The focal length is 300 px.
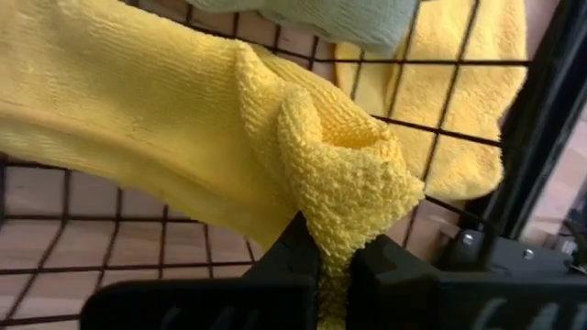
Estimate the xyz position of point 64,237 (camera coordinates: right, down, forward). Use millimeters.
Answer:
(-131, 41, 166)

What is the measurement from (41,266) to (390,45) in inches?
8.61

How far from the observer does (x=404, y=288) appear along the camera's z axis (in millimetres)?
47

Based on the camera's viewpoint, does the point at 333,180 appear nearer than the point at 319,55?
Yes

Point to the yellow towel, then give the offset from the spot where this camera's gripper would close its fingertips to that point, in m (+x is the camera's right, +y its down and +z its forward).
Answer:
(341, 187), offset (0.001, -0.013, -0.031)

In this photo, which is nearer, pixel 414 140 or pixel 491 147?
pixel 414 140

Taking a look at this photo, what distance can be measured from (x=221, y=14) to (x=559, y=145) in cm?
31.8

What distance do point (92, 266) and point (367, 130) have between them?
0.588 feet

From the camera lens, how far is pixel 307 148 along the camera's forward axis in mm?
85

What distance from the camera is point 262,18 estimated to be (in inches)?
6.89

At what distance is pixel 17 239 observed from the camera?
0.516ft

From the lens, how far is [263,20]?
0.18 m

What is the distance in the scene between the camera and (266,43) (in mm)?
180

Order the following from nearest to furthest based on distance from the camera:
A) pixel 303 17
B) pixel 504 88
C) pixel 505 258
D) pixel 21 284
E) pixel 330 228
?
pixel 330 228, pixel 303 17, pixel 21 284, pixel 504 88, pixel 505 258

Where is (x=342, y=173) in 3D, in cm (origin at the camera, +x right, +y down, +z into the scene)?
(1.2, 0.2, 7.9)

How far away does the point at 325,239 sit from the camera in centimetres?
7.4

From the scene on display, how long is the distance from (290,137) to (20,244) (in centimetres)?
17.0

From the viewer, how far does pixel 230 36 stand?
0.17 meters
